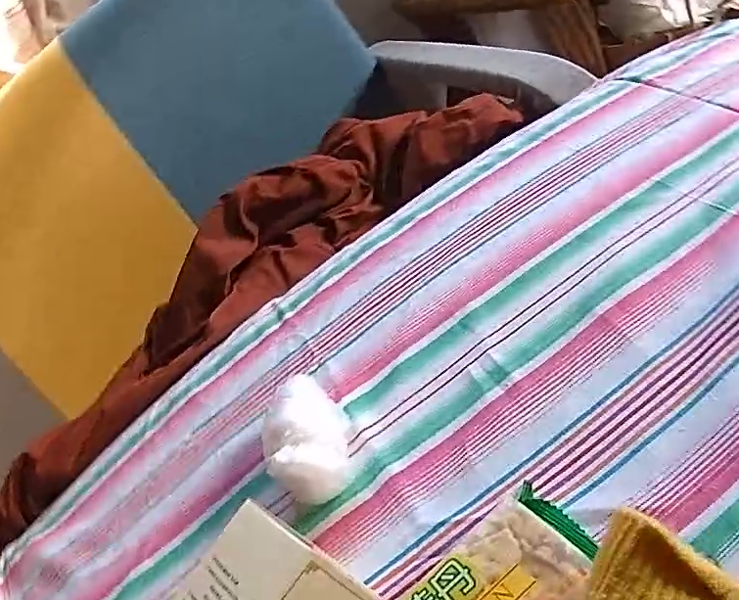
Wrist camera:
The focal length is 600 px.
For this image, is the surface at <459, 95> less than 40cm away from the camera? no
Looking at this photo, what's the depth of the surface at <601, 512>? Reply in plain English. The distance from the camera to the surface at <601, 512> is 20.5cm.
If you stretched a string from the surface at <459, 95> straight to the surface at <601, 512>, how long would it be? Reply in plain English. The straight-line distance between the surface at <459, 95> and the surface at <601, 512> is 62.6cm.
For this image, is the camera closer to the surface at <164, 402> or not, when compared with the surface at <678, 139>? no
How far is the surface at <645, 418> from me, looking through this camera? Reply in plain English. From the lens, the surface at <645, 418> is about 22.6cm away.
